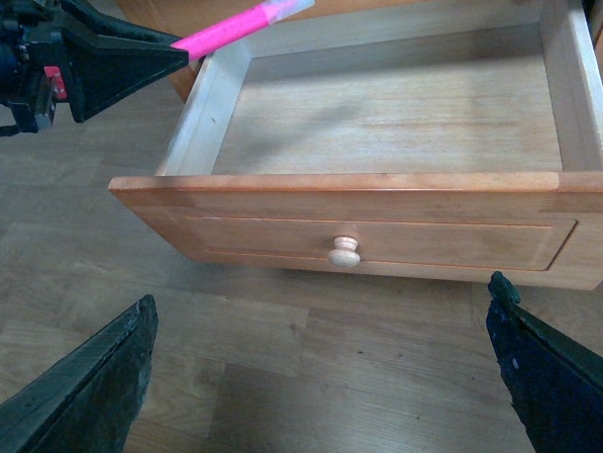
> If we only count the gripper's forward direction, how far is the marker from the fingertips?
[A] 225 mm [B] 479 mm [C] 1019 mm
A
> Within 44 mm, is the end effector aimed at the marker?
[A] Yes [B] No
B
